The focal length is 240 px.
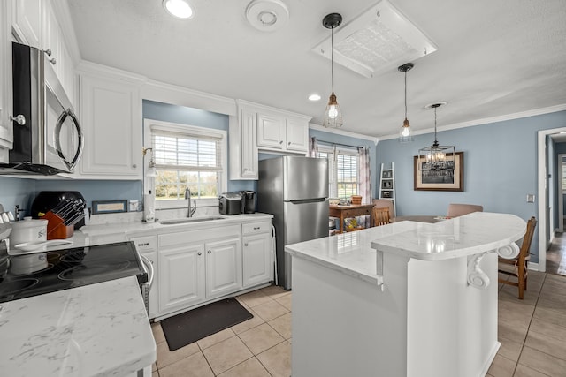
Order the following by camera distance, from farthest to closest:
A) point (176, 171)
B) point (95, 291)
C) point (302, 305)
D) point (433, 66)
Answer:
point (176, 171) → point (433, 66) → point (302, 305) → point (95, 291)

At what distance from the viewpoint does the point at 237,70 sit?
91.6 inches

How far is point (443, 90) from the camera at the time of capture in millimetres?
2838

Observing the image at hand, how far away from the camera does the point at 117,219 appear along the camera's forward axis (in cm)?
248

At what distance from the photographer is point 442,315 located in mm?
1171

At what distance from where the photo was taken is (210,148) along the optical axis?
10.4 feet

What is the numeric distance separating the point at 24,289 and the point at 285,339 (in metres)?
1.78

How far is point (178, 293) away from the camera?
2.38 meters

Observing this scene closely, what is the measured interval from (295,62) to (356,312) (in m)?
2.02

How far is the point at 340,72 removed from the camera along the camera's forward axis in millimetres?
2367

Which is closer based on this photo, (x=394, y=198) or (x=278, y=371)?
(x=278, y=371)

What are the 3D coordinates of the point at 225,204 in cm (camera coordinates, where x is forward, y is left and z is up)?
(308, 74, -20)

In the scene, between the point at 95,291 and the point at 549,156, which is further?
the point at 549,156

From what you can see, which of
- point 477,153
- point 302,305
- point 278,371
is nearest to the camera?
point 302,305

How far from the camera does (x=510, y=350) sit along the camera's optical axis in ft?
6.28

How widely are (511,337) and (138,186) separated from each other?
149 inches

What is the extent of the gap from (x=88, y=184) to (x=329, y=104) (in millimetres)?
2386

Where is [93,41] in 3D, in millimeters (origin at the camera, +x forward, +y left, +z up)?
(1847, 1447, 1120)

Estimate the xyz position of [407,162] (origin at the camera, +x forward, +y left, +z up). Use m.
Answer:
(5.04, -2.58, 0.53)

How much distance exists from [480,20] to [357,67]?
2.86 feet

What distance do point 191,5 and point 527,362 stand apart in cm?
339

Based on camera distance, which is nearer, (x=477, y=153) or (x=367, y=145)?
(x=477, y=153)

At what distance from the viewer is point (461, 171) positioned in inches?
168
